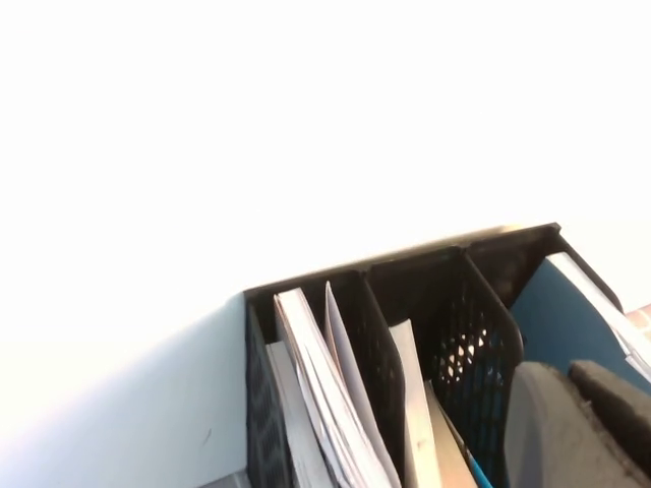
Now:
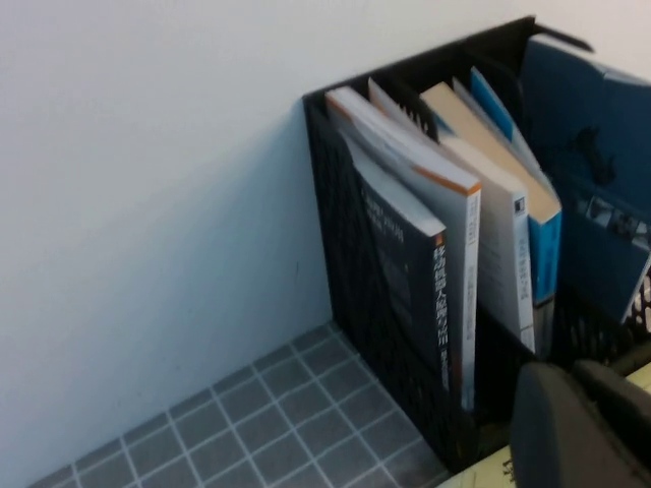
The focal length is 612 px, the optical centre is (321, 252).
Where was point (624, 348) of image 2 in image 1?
out of view
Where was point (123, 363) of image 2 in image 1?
out of view
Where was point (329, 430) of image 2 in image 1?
out of view
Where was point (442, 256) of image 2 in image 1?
out of view
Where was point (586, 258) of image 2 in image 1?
out of view
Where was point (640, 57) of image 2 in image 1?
out of view
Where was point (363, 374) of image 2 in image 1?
out of view
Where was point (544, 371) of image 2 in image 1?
on the gripper
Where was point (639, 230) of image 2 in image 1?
out of view
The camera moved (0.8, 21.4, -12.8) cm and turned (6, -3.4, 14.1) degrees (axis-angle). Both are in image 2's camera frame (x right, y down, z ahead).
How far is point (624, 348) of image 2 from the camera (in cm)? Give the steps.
Match in image 1: out of view, so can't triangulate
Estimated depth ~ 54.1 cm
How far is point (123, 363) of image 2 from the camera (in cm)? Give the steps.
Match in image 1: out of view, so can't triangulate
Estimated depth ~ 58.6 cm
